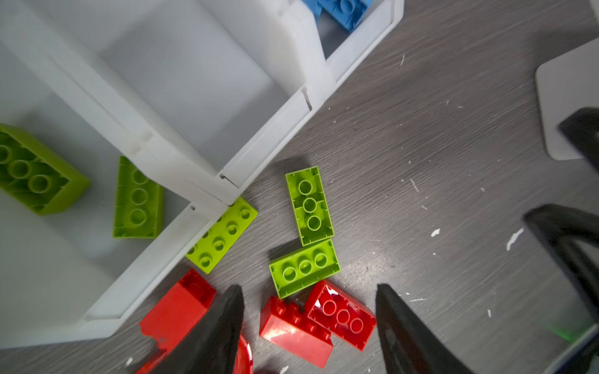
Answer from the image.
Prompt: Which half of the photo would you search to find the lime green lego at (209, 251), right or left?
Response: Left.

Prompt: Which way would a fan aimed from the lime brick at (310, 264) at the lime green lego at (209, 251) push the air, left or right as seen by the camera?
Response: Left.

